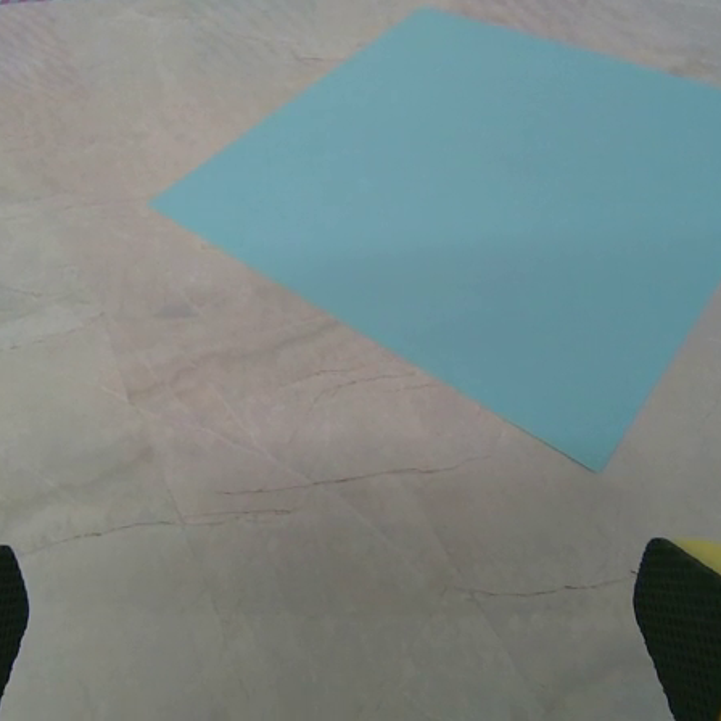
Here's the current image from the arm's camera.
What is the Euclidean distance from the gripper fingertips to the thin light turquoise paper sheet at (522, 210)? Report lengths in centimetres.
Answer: Estimated at 17.8cm.
